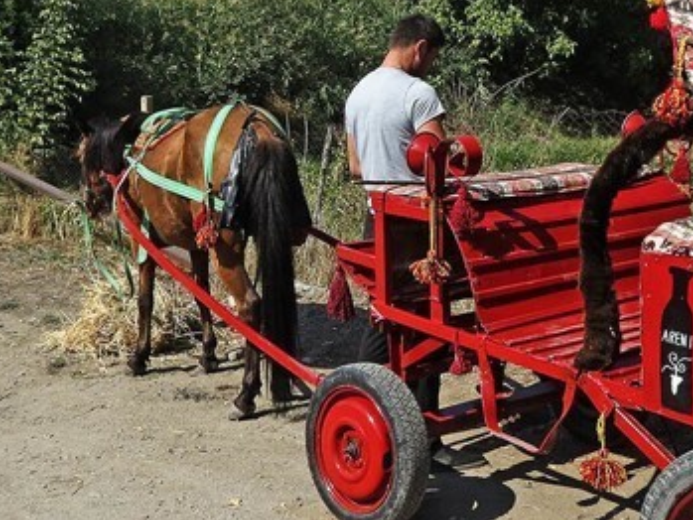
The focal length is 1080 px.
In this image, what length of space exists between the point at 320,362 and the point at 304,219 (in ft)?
5.20

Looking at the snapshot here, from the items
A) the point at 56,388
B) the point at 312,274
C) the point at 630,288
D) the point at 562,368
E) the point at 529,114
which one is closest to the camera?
the point at 562,368

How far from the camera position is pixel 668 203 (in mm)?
4881

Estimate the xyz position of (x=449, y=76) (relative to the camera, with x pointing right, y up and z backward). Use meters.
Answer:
(1.87, 3.32, -19.31)

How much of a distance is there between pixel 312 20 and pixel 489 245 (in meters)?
14.0

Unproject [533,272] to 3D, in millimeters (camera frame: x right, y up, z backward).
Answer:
(801, -54, -4603)

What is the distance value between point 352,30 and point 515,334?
14688 mm

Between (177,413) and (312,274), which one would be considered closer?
(177,413)

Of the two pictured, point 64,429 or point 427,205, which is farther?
point 64,429

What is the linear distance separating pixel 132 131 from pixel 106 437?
2547mm

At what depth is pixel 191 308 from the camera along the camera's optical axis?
807 centimetres

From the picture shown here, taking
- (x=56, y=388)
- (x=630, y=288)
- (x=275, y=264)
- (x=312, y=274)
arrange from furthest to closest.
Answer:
(x=312, y=274)
(x=56, y=388)
(x=275, y=264)
(x=630, y=288)

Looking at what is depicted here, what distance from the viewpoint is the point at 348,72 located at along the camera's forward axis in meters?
18.5

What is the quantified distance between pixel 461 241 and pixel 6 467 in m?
2.85

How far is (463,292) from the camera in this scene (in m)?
4.89

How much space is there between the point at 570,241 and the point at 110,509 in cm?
247

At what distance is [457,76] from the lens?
65.3 ft

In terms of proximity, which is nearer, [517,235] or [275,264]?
[517,235]

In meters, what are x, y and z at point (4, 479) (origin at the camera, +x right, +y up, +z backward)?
(-1.69, -1.08, -5.65)

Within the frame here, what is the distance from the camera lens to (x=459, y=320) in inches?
195

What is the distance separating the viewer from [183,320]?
7993mm

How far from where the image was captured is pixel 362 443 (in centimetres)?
457

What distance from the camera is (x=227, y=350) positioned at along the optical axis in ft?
25.5
